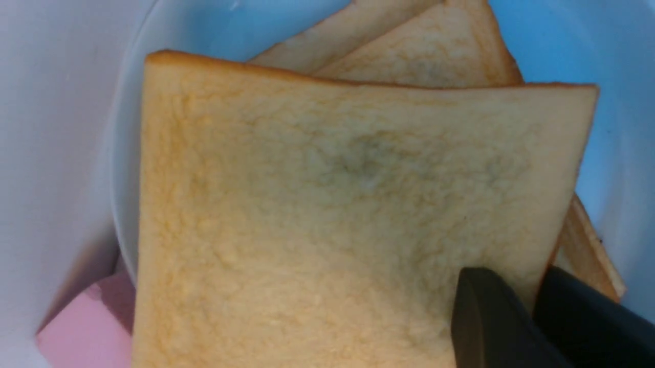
Distance of point x=134, y=168 from the lens? Give it in centimeters.
~16 centimetres

Is the camera more than 6 centimetres away from point x=347, y=179? (yes/no)
yes

Distance of point x=247, y=133 from the lens? Give it in centimeters.
~11 centimetres

